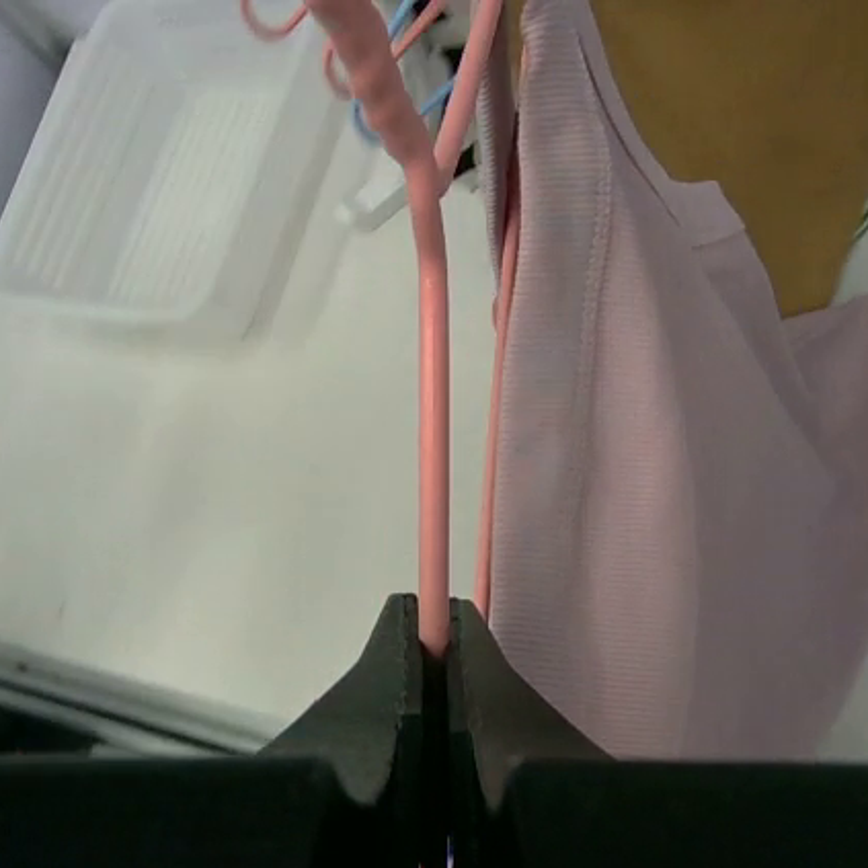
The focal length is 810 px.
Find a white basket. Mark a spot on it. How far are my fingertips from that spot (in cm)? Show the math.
Where the fingertips would meet: at (435, 606), depth ≈ 14.9 cm
White basket: at (179, 154), depth ≈ 81.6 cm
Ahead = object depth - fingertip depth = 81.6 - 14.9 = 66.7 cm
Right of the fingertips ≈ -27.0 cm
Down from the fingertips ≈ -37.4 cm
Distance = √(ahead² + right² + down²) = √(66.7² + (-27.0)² + (-37.4)²) = 81.1 cm
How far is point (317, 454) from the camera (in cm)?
65.9
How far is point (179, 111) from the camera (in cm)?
83.2
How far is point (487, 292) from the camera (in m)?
0.645
